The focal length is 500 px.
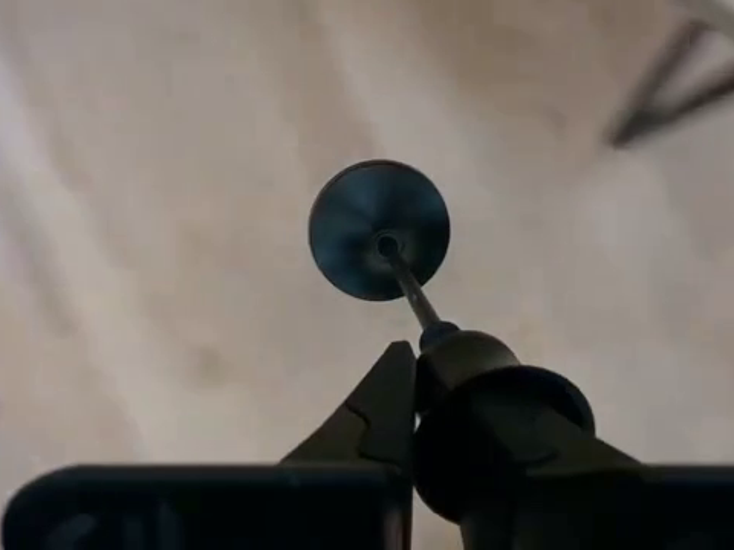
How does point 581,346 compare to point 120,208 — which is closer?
point 581,346

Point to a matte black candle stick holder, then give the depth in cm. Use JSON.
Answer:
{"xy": [378, 231], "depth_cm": 20.3}

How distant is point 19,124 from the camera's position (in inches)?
13.07

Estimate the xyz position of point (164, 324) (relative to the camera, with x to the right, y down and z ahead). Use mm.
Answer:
(-134, 33, 329)

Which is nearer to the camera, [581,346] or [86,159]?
[581,346]

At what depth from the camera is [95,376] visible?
33.8cm

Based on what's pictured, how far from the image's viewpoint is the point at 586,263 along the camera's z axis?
294 mm

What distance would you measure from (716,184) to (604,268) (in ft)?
0.259

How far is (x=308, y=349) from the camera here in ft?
1.044

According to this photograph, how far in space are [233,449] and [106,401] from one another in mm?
95

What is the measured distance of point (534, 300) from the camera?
29.9 centimetres

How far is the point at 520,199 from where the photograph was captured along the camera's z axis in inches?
11.68

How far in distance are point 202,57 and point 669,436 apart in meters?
0.372

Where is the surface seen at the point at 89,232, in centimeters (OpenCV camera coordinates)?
(-18.5, -2.8, 33.1)

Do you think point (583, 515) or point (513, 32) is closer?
point (583, 515)

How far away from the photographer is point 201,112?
1.039 ft

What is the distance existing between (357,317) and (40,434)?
0.241 m

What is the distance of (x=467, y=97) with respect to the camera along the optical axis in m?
0.297
